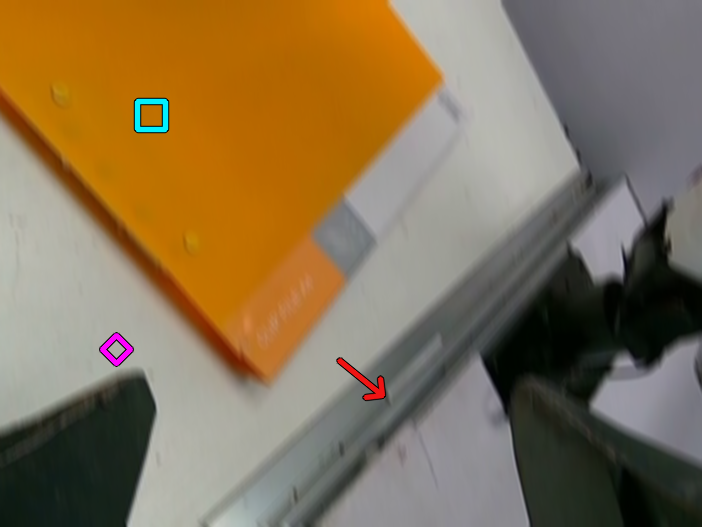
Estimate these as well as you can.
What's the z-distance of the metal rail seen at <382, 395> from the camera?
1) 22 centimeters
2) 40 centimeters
2) 40 centimeters
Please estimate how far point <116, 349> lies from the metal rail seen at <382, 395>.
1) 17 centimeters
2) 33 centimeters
1) 17 centimeters
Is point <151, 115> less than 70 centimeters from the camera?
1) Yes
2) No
1) Yes
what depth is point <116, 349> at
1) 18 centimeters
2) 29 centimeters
2) 29 centimeters
